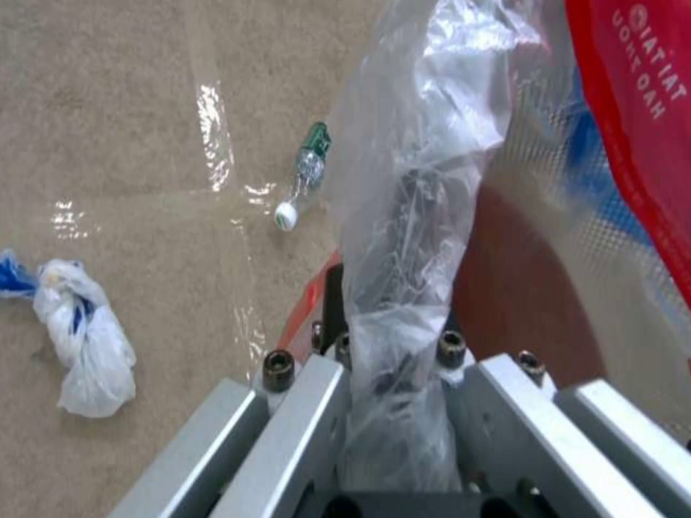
What's the distance from my viewpoint to the plastic bottle at pixel (301, 175), in cm? Round it. Number only. Answer: 56
For this image, determine the depth of the white knotted bag at pixel (85, 347). Give it in cm. Round it. Number only. Answer: 37
please estimate depth for the spot at pixel (267, 255)
Give it in cm. Round it. Number only. Answer: 53
Please compute the straight-line distance between the white knotted bag at pixel (85, 347) and the plastic bottle at pixel (301, 175). Give it in cm. Round it. Number only. Answer: 32
How far off is the spot at pixel (659, 81) from whoever took this picture, in cm? Round it. Number only. Answer: 9
Depth reading at the spot at pixel (662, 137), in cm? Round it. Number only. Answer: 9
